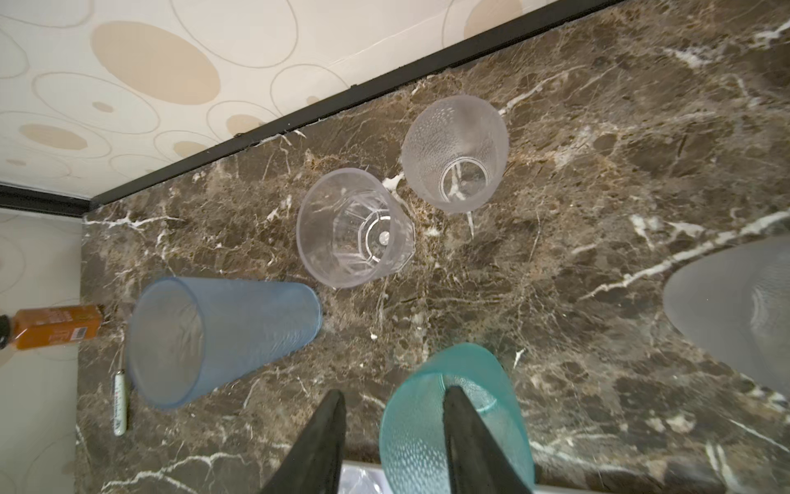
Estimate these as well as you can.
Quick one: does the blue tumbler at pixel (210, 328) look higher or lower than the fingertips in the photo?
Higher
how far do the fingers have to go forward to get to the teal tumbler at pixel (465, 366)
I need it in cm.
Roughly 5 cm
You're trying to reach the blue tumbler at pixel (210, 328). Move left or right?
Left
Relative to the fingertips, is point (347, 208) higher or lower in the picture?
Higher
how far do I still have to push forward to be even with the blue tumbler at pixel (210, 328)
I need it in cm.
Roughly 8 cm
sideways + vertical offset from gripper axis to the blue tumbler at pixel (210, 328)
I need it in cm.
12 cm to the left, 4 cm down
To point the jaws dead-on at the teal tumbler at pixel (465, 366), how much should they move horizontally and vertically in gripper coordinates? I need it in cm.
4 cm to the right, 4 cm down
